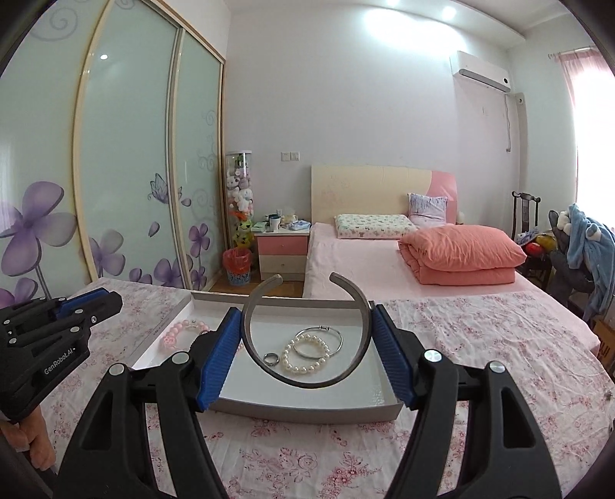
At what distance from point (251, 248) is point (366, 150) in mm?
1448

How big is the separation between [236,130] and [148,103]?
115.0 centimetres

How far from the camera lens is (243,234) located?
216.0cm

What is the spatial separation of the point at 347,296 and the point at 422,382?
101.3 cm

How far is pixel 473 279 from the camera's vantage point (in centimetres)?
102.0

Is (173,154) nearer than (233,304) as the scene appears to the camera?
No

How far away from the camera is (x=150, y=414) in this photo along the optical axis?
7.03 inches

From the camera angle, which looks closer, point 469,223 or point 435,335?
point 435,335

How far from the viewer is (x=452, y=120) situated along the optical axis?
6.193 ft

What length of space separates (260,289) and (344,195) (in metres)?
2.122

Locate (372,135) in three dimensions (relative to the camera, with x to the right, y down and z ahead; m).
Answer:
(0.628, -1.091, 2.032)

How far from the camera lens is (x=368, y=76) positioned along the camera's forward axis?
1.835 metres

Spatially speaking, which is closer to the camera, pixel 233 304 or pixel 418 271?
pixel 233 304

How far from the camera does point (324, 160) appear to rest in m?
2.142

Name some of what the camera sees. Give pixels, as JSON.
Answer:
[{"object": "open metal cuff", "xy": [304, 378]}, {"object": "ring", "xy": [270, 359]}]

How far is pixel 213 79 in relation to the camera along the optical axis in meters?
1.715

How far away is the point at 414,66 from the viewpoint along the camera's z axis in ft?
5.697

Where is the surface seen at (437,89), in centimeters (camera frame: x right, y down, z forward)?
(138.1, -168.9, 179.6)
